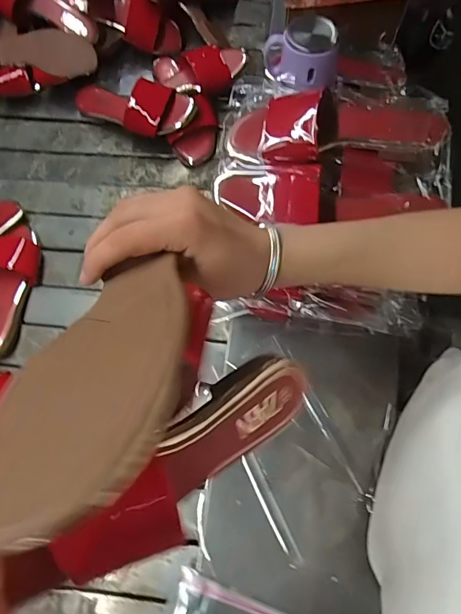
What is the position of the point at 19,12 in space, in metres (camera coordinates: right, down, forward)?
(-0.392, -0.546, 0.801)

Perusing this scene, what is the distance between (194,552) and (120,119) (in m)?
0.698

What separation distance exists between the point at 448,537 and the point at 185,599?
0.345 meters

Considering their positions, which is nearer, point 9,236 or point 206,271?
point 206,271

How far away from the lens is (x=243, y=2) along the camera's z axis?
0.896 m

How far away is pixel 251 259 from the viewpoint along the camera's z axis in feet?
0.905

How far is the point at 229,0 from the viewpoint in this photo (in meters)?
0.887

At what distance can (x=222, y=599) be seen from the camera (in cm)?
50.2

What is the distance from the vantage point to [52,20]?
0.813 meters

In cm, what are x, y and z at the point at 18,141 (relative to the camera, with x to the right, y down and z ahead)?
(-39.9, -31.1, 81.0)

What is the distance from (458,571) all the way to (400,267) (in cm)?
19.9

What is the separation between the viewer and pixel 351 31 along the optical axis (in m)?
0.812

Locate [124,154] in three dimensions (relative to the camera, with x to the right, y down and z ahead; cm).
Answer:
(-19.4, -28.0, 79.1)

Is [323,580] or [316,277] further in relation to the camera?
[323,580]

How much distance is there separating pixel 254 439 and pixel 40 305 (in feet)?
1.648

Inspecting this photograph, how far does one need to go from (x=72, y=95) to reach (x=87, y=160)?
140mm

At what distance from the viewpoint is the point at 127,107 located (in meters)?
0.735

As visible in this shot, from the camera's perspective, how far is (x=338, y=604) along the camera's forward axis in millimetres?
504

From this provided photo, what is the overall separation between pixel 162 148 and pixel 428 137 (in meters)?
0.473

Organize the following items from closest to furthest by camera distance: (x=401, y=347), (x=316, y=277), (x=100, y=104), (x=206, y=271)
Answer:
(x=206, y=271)
(x=316, y=277)
(x=401, y=347)
(x=100, y=104)

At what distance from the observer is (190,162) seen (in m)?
0.760

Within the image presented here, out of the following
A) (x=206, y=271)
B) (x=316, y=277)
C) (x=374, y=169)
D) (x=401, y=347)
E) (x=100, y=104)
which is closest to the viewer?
(x=206, y=271)

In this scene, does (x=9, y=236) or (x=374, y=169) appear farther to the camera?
(x=9, y=236)
